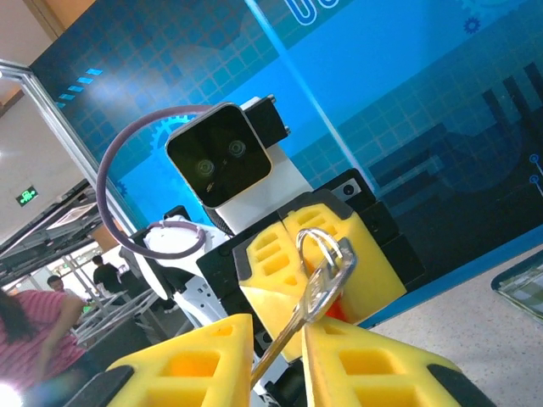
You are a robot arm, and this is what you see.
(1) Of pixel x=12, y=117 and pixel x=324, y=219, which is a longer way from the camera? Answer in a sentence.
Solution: It would be pixel x=12, y=117.
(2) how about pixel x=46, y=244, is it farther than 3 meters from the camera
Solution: Yep.
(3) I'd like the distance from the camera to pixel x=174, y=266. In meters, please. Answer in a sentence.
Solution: It's roughly 0.465 meters from the lens.
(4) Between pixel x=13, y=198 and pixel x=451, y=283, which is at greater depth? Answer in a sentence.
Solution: It's pixel x=13, y=198.
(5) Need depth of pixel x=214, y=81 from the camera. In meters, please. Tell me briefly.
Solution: Roughly 0.726 meters from the viewpoint.
